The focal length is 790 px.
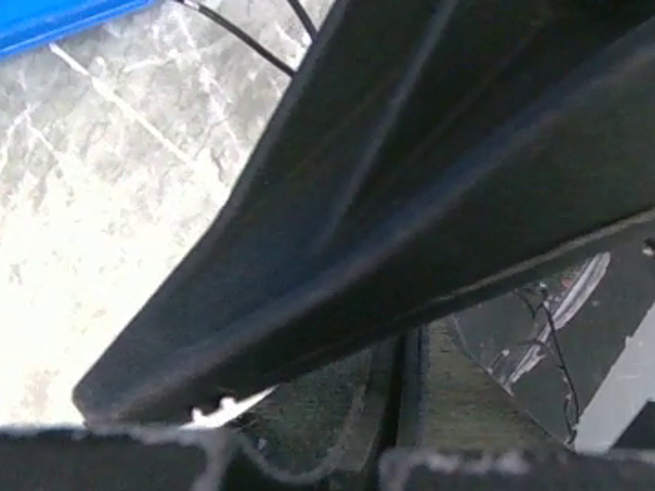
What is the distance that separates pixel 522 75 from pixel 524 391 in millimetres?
370

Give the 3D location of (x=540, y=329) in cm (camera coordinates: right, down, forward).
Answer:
(12.2, 4.8, 44.0)

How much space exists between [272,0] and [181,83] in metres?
0.06

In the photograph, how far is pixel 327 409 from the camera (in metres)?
0.09

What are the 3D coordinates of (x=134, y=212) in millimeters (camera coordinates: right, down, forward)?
(-86, -15, 373)

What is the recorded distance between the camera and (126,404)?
9.6cm

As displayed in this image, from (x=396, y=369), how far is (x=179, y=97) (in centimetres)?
29.8

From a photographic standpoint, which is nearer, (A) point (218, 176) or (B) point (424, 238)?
(B) point (424, 238)

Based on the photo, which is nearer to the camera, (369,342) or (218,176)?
(369,342)

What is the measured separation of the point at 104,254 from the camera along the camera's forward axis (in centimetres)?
37.1

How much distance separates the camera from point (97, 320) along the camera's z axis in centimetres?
37.3

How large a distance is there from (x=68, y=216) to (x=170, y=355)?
287 millimetres

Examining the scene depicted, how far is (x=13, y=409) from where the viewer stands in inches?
14.38

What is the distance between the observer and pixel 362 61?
0.11 m

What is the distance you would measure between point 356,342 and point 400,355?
0.063 ft

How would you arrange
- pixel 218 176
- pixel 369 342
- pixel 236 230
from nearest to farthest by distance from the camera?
pixel 369 342
pixel 236 230
pixel 218 176

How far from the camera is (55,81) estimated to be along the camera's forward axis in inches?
14.14

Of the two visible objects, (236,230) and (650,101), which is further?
(236,230)

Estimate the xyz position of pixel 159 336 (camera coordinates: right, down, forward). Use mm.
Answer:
(-20, 11, 100)

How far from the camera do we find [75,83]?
0.36m

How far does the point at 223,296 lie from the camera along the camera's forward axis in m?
0.10

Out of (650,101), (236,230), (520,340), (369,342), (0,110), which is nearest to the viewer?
(650,101)

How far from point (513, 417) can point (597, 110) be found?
0.04 m
